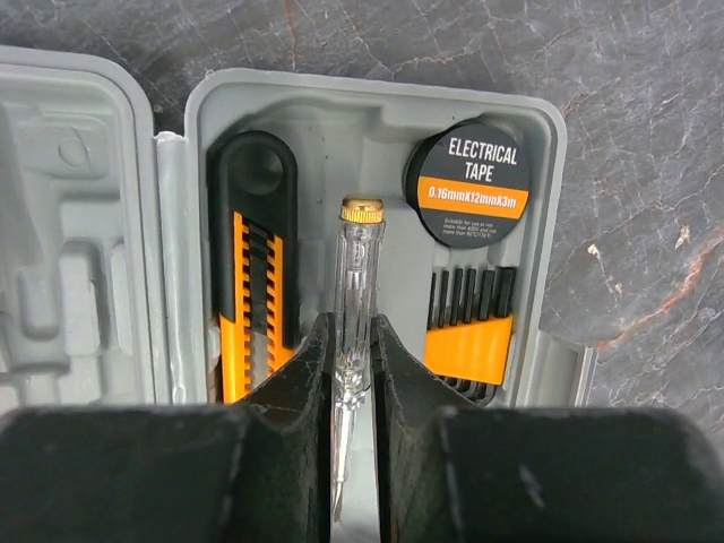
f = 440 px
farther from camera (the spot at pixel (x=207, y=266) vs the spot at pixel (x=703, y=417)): The spot at pixel (x=703, y=417)
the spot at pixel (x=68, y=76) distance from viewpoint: 4.4 in
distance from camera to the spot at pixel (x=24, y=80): 4.4 in
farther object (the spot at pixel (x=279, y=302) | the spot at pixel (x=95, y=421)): The spot at pixel (x=279, y=302)
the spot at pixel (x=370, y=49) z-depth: 5.9 in
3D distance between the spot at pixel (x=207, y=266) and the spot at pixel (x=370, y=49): 3.6 in
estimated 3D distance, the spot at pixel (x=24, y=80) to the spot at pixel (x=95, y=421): 4.6 in
